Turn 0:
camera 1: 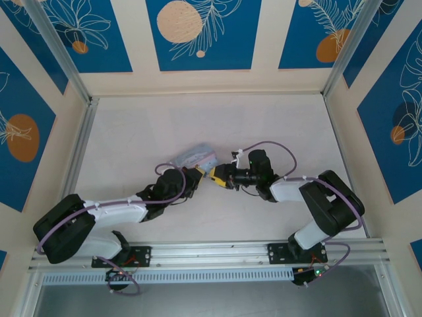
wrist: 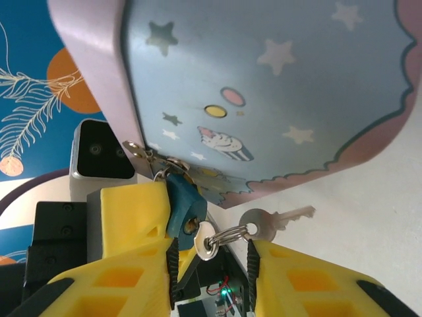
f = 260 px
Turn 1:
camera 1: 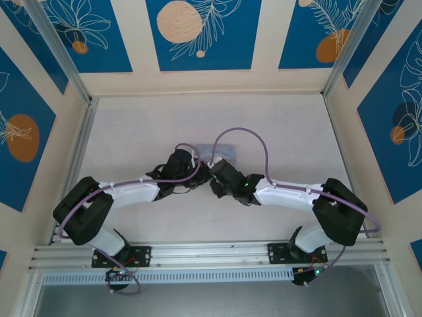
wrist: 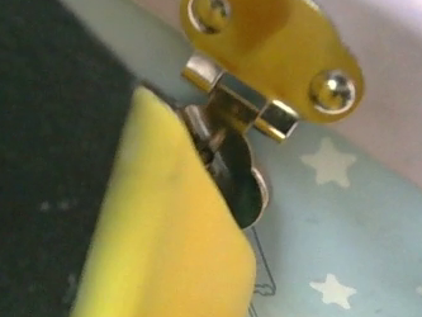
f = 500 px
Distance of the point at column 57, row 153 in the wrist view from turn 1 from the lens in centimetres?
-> 3.0 cm
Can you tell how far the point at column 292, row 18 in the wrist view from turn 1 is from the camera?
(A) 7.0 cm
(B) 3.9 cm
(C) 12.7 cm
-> A
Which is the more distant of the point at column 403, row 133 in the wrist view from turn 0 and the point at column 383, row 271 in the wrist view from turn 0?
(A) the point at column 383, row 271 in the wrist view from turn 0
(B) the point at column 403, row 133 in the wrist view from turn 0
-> A
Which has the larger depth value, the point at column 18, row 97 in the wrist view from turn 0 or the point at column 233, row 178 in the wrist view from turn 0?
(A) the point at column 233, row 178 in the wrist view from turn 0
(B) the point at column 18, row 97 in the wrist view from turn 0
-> B
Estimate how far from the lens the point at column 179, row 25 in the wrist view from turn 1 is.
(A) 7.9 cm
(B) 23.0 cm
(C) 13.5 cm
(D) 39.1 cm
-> A
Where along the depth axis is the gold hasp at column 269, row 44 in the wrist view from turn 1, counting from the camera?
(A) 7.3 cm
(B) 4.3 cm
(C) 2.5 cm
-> A
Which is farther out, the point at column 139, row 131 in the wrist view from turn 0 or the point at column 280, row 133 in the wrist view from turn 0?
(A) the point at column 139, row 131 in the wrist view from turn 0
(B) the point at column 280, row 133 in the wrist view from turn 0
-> A
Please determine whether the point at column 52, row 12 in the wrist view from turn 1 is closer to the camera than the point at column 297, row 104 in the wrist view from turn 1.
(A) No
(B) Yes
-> B
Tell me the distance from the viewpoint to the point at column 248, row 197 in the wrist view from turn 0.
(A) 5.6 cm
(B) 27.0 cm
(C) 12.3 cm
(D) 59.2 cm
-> C
